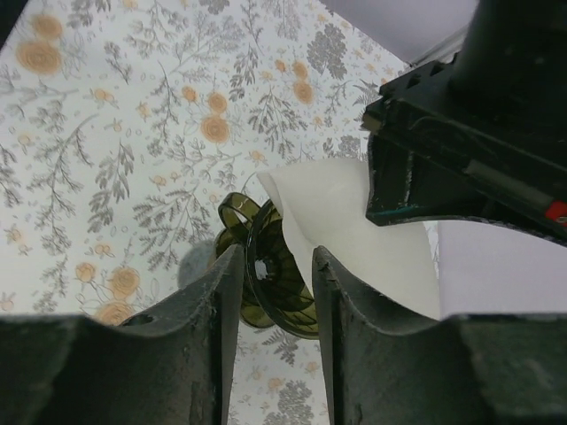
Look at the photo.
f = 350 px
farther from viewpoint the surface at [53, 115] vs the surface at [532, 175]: the surface at [53, 115]
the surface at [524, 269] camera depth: 21 inches
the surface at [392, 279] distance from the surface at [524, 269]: 17 inches
